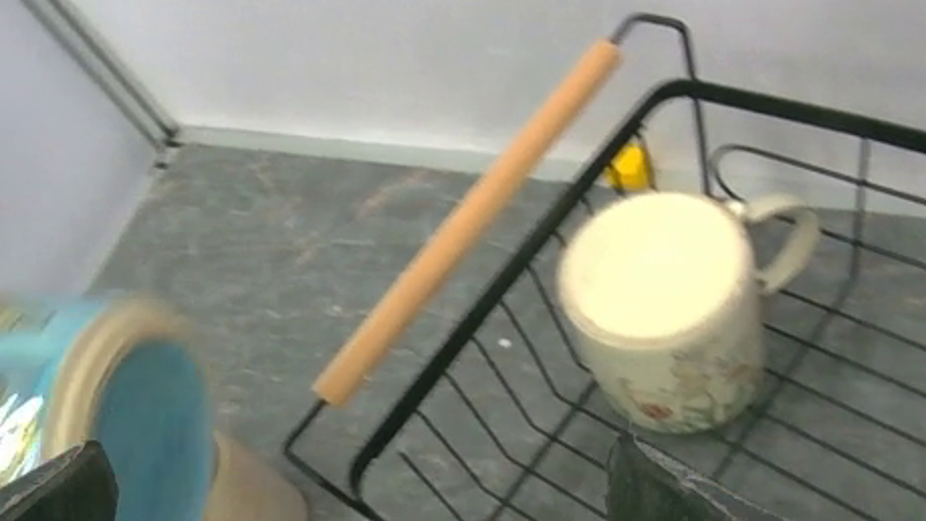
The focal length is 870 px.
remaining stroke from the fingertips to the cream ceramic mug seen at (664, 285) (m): 0.238
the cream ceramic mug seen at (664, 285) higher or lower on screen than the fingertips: higher
